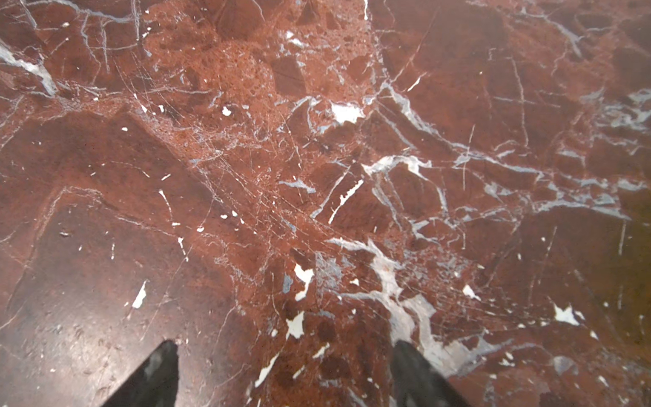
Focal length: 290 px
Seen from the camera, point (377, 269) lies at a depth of 0.166 meters.
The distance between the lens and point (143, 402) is 0.068 meters.
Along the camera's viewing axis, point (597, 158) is 0.208 meters out.
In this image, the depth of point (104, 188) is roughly 0.152 meters.
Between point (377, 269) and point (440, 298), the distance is 0.036 meters.
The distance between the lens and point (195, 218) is 0.156 meters.
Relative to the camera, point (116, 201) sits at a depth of 0.151 meters.
